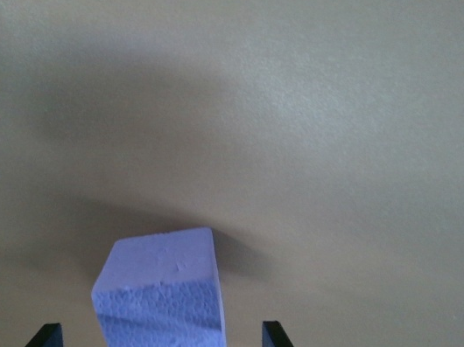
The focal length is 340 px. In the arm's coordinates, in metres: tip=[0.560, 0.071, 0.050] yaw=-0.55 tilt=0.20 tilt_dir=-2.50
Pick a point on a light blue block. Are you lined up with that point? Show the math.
Light blue block: pixel (158, 300)
Spot straight below the gripper: (163, 326)
Offset right in the picture: about -0.001 m
Offset up in the picture: about 0.021 m
Picture right, in the arm's axes = (cos(yaw), sin(yaw)) = (cos(-0.55), sin(-0.55)) = (0.853, -0.523)
Picture up, in the arm's axes = (-sin(yaw), cos(yaw)) = (0.523, 0.853)
Move = offset right * picture right + offset up * picture up = -0.001 * (0.853, -0.523) + 0.021 * (0.523, 0.853) = (0.010, 0.018) m
Target = tip + move = (0.560, 0.071) + (0.010, 0.018) = (0.570, 0.089) m
Length of the move = sqrt(0.010^2 + 0.018^2) = 0.021 m
Lined up (within 0.02 m)? 0.021 >= 0.02, so no
